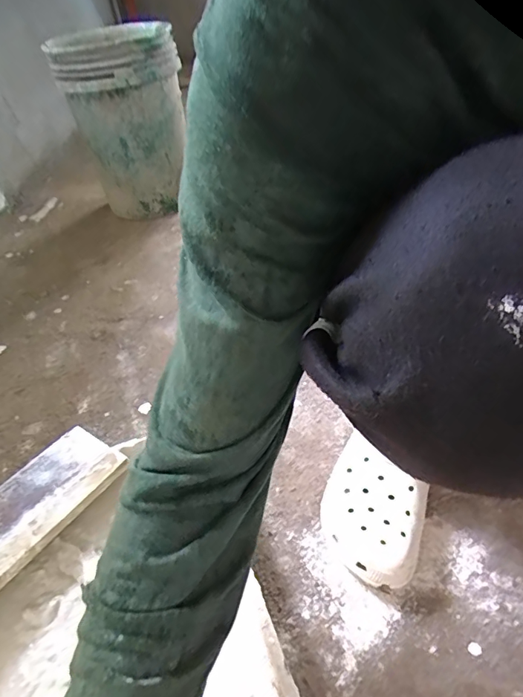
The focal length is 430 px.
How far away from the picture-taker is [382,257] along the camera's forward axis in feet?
0.528

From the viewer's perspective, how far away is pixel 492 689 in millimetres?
395

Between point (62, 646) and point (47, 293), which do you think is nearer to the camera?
point (62, 646)

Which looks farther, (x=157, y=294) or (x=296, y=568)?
(x=157, y=294)

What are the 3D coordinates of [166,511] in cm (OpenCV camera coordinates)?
(-6.1, 10.5, 27.9)

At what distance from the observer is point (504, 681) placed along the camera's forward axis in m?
0.399

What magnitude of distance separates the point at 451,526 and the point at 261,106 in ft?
1.637

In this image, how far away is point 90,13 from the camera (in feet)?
6.758

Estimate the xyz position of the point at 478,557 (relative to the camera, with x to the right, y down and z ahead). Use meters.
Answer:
(0.238, 0.229, 0.477)

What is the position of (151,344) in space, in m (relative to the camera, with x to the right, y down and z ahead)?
(-0.202, -0.008, 0.800)

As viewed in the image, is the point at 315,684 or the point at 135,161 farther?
the point at 135,161

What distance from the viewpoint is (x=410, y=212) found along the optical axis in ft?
0.522

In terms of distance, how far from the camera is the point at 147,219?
3.866 feet

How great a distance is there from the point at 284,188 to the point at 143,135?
1.049m

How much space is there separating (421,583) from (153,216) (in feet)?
3.423

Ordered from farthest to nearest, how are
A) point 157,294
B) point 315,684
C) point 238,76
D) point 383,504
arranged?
1. point 157,294
2. point 383,504
3. point 315,684
4. point 238,76

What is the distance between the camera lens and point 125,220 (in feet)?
4.041

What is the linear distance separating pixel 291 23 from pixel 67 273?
965 millimetres

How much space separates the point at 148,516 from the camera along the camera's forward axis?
0.278 meters

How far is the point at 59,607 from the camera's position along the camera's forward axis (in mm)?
442

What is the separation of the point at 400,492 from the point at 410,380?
0.386 m

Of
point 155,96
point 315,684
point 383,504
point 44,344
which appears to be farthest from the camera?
point 155,96

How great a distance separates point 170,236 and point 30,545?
82.1 cm
